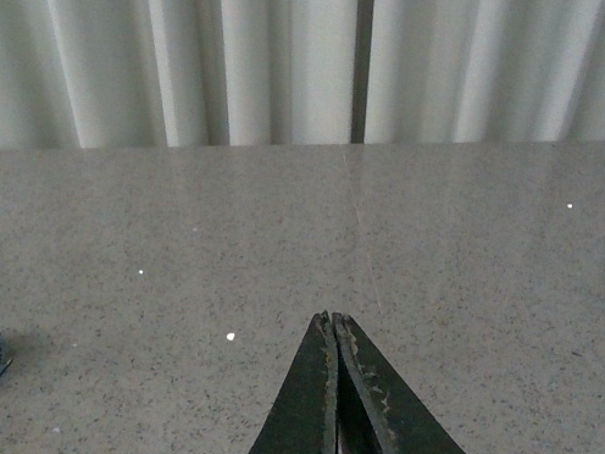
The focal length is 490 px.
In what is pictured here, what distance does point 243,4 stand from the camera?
0.561 meters

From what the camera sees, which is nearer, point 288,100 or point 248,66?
point 248,66

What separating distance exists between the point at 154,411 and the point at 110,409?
2.8 centimetres

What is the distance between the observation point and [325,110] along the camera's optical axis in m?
0.643

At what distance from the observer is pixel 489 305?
38.2cm

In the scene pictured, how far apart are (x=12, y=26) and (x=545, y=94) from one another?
2.285ft

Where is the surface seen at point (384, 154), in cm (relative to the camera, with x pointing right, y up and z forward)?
(10.4, 9.2, 62.1)

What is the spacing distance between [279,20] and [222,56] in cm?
8.5

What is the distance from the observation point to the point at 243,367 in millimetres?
322

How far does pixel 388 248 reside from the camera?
1.457ft

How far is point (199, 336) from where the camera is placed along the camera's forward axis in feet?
1.130

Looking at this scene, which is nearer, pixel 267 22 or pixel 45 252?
pixel 45 252

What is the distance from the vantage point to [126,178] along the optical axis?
0.551 metres

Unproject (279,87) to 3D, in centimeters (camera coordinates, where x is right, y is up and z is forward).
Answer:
(-3.1, 18.7, 64.6)

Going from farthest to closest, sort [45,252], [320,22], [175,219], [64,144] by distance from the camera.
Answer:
[64,144], [320,22], [175,219], [45,252]

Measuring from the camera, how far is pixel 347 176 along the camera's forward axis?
1.855 ft

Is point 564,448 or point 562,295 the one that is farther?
point 562,295

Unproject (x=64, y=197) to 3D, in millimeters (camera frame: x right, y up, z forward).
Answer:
(-259, 33, 512)

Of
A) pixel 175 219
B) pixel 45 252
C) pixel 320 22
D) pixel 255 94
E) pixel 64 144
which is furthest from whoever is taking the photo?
pixel 64 144

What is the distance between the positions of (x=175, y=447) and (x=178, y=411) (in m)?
0.023

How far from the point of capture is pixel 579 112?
68.2cm

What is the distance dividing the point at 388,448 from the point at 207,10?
60.8 centimetres

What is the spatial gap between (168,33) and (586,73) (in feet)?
1.761
